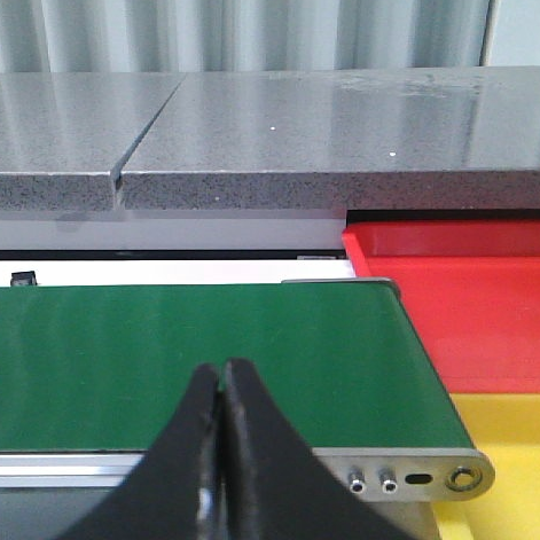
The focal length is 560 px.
Tell me the sideways offset of the red tray near column 495, row 290 relative to the end effector. Round it.
Answer: 9 inches to the right
Tell me the sideways offset of the yellow tray near column 534, row 436 relative to the end effector. Round it.
Answer: 7 inches to the right
Moving forward 25 inches along where it's aimed, does the hand stay short of the red tray near column 495, row 290?
Answer: No
